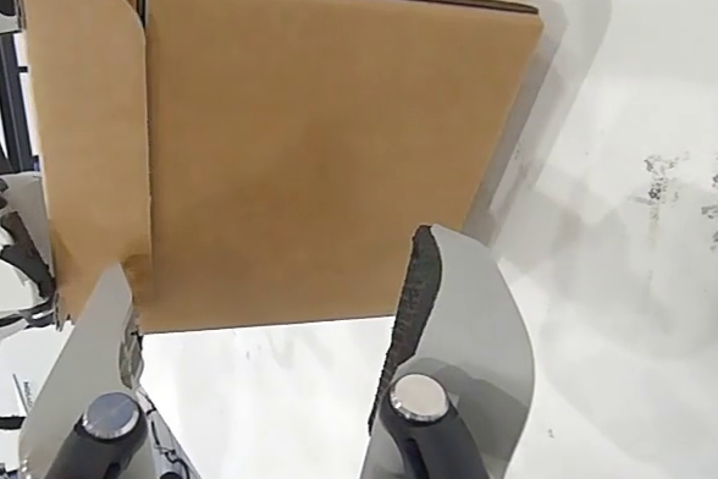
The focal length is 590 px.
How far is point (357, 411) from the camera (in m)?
0.236
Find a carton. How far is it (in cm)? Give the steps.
Pixel: (330, 147)
Opposite edges: (33, 108), (493, 160)
Apparent span = sqrt((493 - 33)^2 + (160 - 108)^2) = 463 px
True span: about 10.0 cm
Depth = focal length * true span / apparent span = 590 * 10.0 / 463 = 12.7 cm
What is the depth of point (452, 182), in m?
0.139
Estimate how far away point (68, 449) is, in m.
0.083
